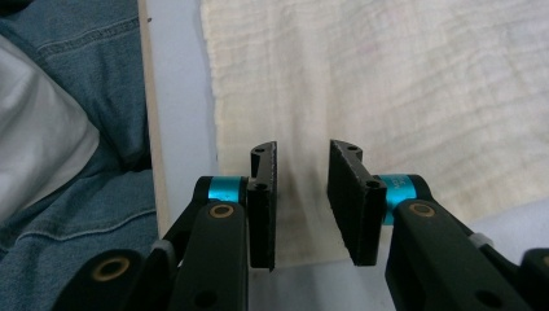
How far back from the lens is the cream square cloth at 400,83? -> around 5.0 inches
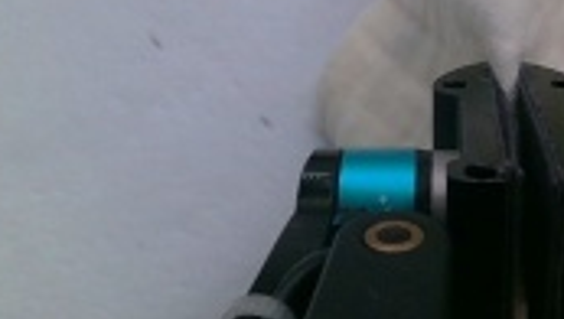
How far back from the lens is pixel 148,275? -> around 5.4 inches
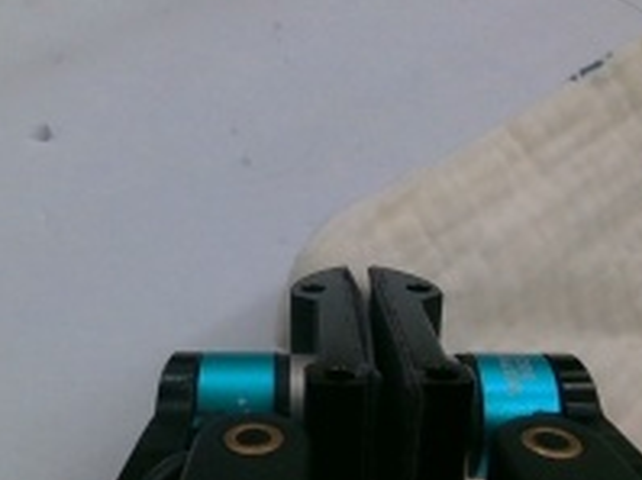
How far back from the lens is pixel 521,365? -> around 3.3 inches
